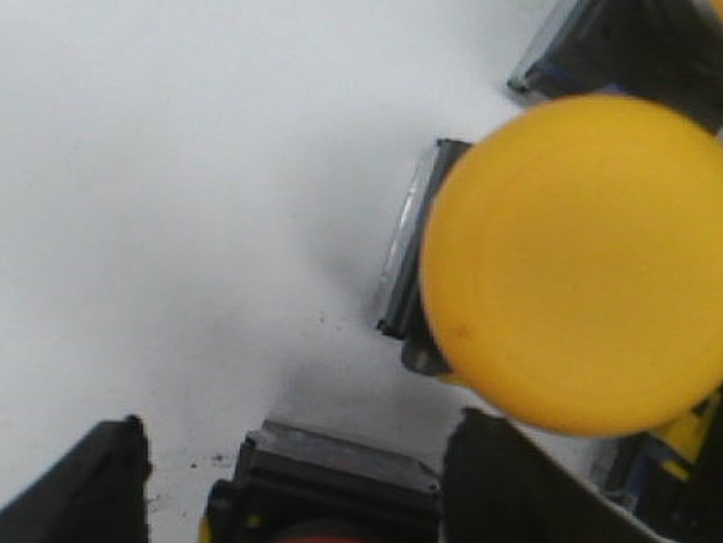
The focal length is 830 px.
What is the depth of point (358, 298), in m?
0.17
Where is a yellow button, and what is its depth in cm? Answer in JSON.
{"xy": [596, 261], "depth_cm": 9.2}
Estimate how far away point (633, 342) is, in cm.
9.2
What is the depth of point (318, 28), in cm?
16.6
